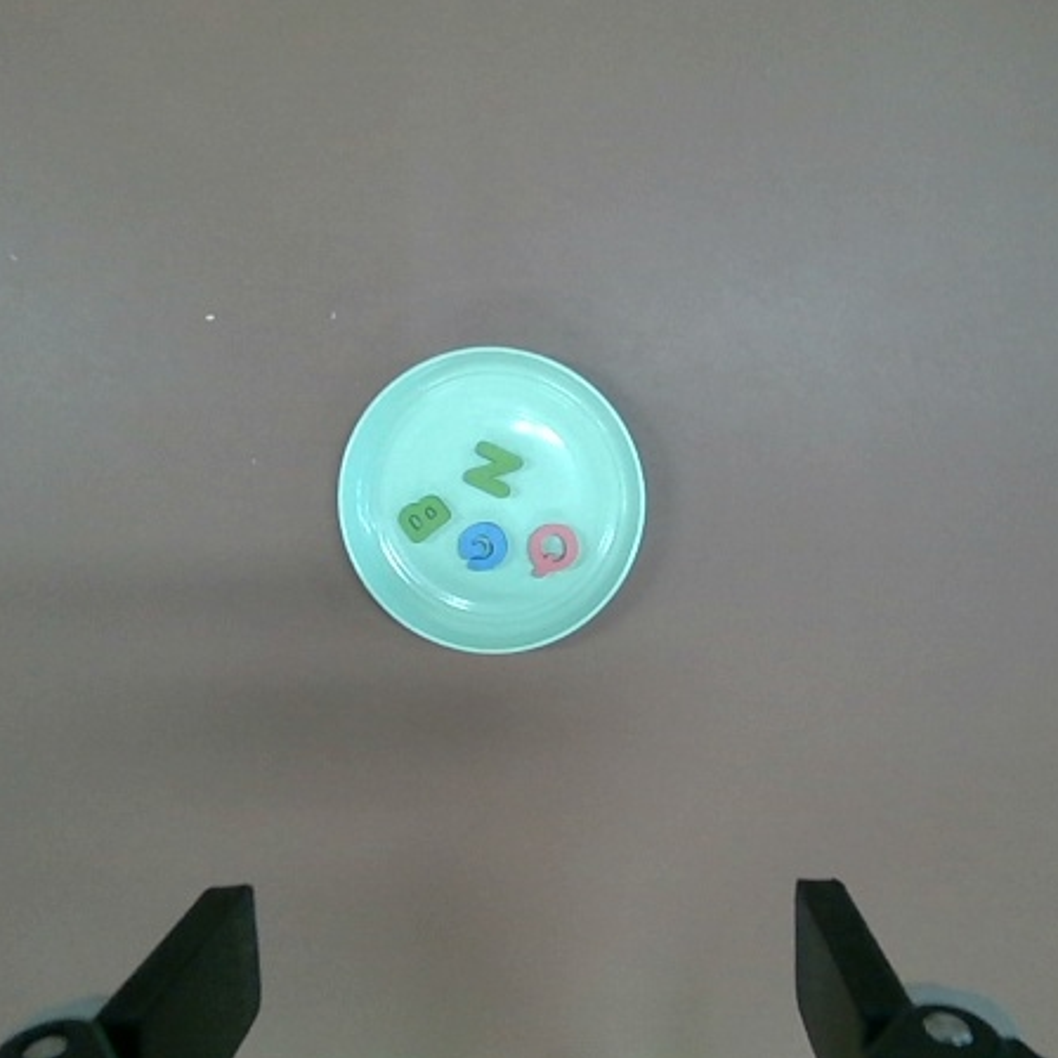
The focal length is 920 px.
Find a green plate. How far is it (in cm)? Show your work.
Pixel: (490, 473)
Opposite edges: (338, 500), (643, 500)
Span in pixels = 643 − 338 = 305 px
Real span ≈ 19.7 cm
Depth = focal length × real span / span in pixels = 920 × 19.7 / 305 = 59.4 cm
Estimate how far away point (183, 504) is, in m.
0.617
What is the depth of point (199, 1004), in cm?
12.6
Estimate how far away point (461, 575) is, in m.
0.618
